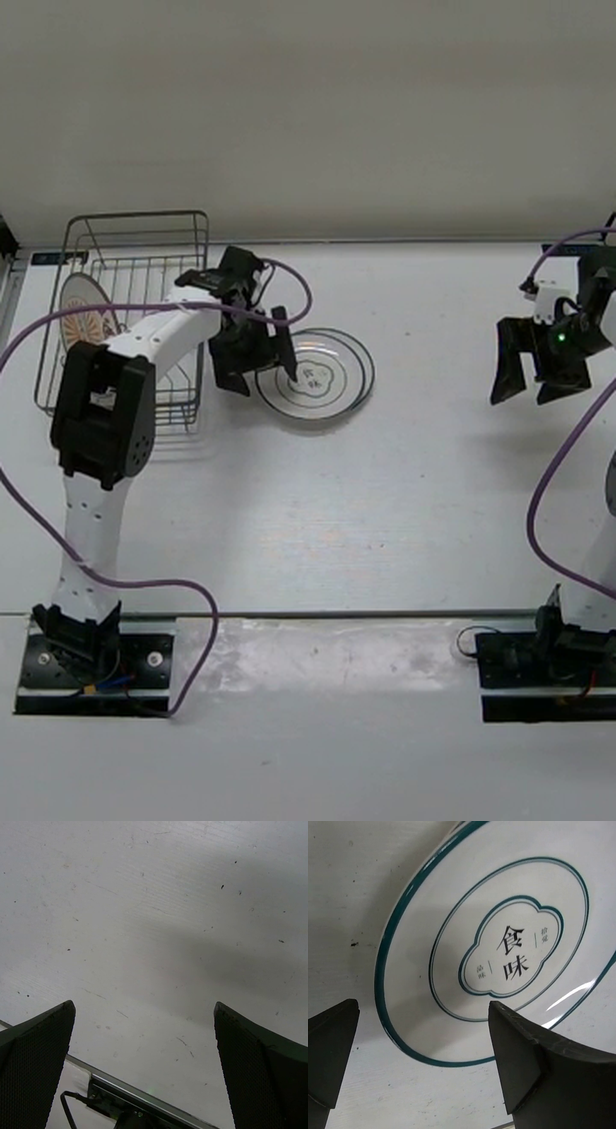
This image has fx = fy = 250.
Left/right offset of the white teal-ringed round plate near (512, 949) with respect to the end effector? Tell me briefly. About 6.2 cm right.
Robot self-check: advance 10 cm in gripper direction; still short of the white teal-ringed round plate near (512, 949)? Nope
